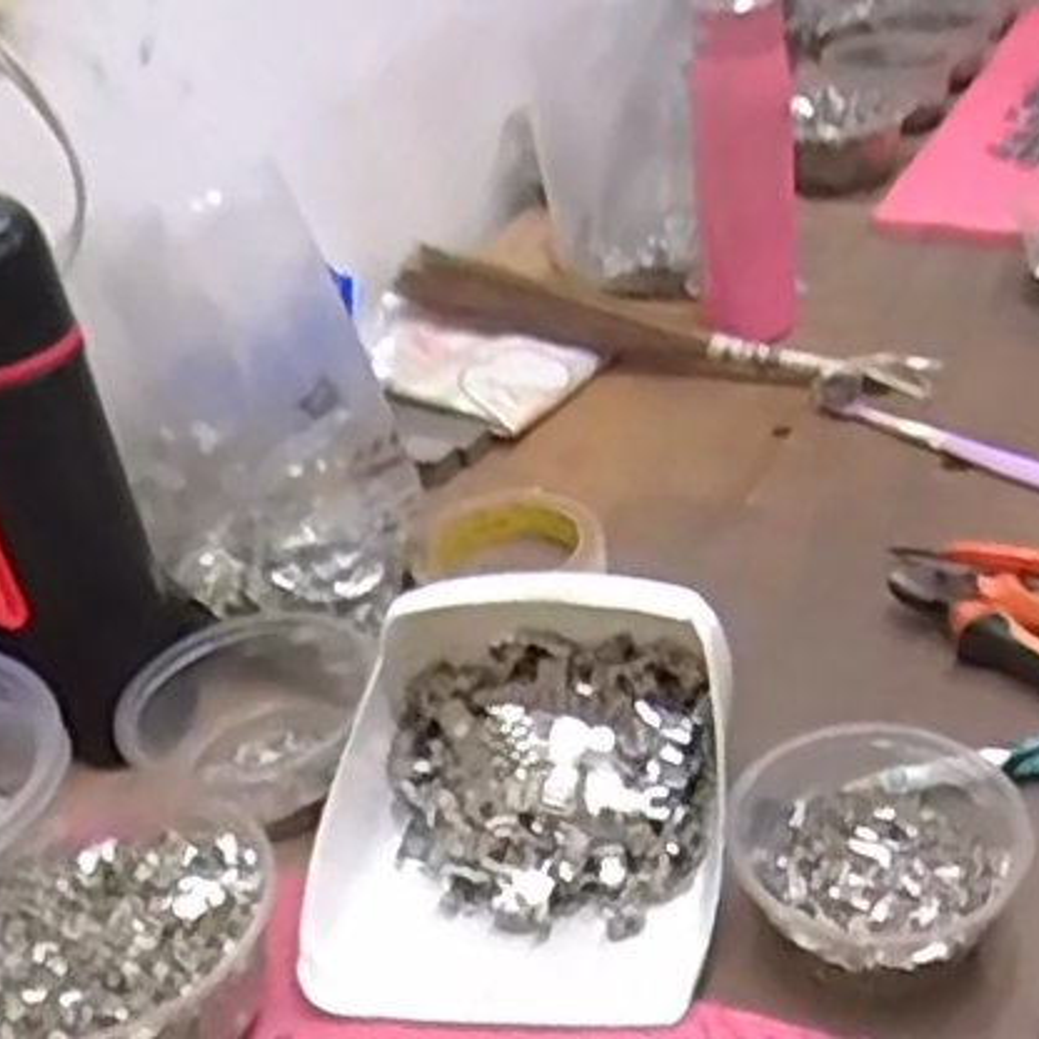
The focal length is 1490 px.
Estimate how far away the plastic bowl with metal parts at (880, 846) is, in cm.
55.9
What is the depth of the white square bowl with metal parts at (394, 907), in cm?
57.7
